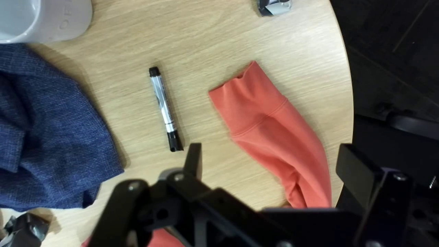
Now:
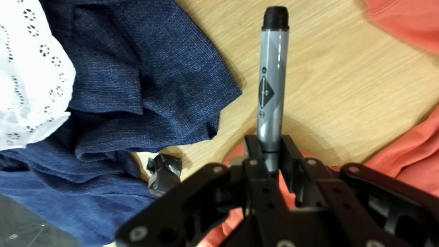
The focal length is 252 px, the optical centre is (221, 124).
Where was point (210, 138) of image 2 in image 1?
[84, 206]
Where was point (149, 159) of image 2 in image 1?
[12, 217]
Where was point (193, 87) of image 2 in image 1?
[78, 158]
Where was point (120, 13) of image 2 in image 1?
[25, 80]
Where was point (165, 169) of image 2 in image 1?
[27, 231]
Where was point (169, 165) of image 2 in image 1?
[34, 227]
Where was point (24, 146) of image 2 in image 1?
out of view
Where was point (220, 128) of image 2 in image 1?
[97, 198]
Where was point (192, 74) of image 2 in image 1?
[81, 145]
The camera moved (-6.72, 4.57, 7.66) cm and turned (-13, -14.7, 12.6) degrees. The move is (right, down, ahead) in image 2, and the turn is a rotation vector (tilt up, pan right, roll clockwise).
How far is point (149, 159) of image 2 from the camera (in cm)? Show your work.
Same point in image 1: (12, 217)
Lens distortion: small
Corrected for the turn = (12, 217) rotated by (13, 14.7, -12.6) degrees = (126, 176)
Parallax in x = 126 - 149 = -23 px
Pixels from centre = 126 - 221 = -95 px
Depth = (focal length * move right - pixels from centre * move ahead) / parallax = (252 * (-6.72) - (-95) * 7.66) / (-23) = (-1693.44 - (-727.7)) / (-23) = -965.74 / (-23) = 42.0 cm
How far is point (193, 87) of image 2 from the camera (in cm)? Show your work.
Same point in image 1: (78, 158)
Lens distortion: small
Corrected for the turn = (78, 158) rotated by (13, 14.7, -12.6) degrees = (159, 121)
Parallax in x = 159 - 193 = -34 px
Pixels from centre = 159 - 221 = -62 px
Depth = (focal length * move right - pixels from centre * move ahead) / parallax = (252 * (-6.72) - (-62) * 7.66) / (-34) = (-1693.44 - (-474.92)) / (-34) = -1218.52 / (-34) = 35.8 cm
